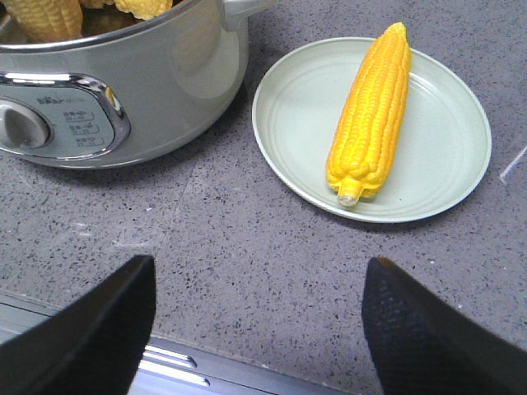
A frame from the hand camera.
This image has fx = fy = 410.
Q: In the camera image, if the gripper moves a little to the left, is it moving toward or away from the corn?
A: away from
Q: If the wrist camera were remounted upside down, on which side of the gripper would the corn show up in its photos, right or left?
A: left
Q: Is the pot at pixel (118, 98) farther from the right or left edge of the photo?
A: right
